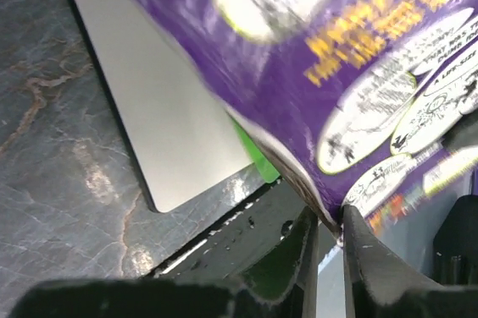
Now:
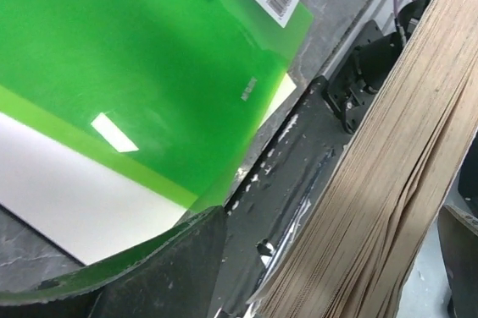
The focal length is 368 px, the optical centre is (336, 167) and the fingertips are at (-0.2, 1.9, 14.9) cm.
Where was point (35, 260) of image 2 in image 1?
[101, 149]
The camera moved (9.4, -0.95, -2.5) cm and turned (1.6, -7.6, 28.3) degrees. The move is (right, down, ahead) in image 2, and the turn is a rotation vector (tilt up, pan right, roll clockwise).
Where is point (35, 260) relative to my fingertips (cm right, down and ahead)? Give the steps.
In image 1: (101, 149)
Lens distortion: small
Corrected for the turn = (101, 149) rotated by (-1.6, 7.6, -28.3) degrees = (183, 255)
Parallax in x = 183 - 35 = 148 px
Pixels from centre = 183 - 336 = -153 px
Depth = (focal length * move right - pixels from centre * move ahead) / parallax = (368 * 9.4 - (-153) * (-2.5)) / 148 = (3459.2 - 382.5) / 148 = 3076.7 / 148 = 20.8 cm
Right of the camera ~ -17.3 cm
Down from the camera ~ 5.4 cm
From the fingertips = (right, down, depth) - fingertips = (-17.3, 5.4, 20.8) - (-0.2, 1.9, 14.9) = (-17.1, 3.5, 5.9) cm
Would the fingertips close on that exact spot? no
